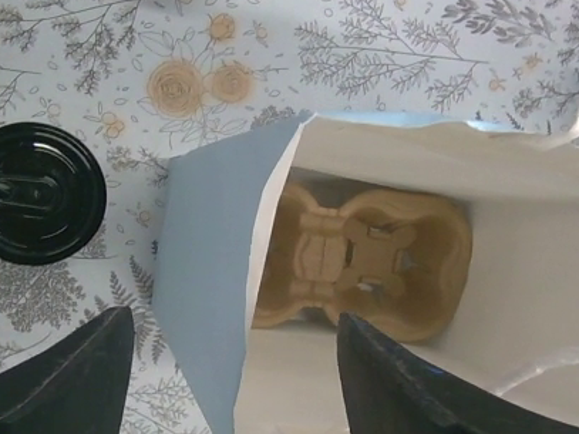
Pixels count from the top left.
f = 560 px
How far is the point at x=206, y=103 from me, looking through this camera? 16.0 inches
Say which is nearer to the lens: the point at x=303, y=231 or the point at x=211, y=252. the point at x=211, y=252
Need depth of the point at x=279, y=235 from the camera. 15.2 inches
Who's farther from the camera here, the point at x=23, y=353 or the point at x=464, y=123? the point at x=23, y=353
How far do you reckon the point at x=23, y=353 is from the point at x=211, y=252? 9.6 inches
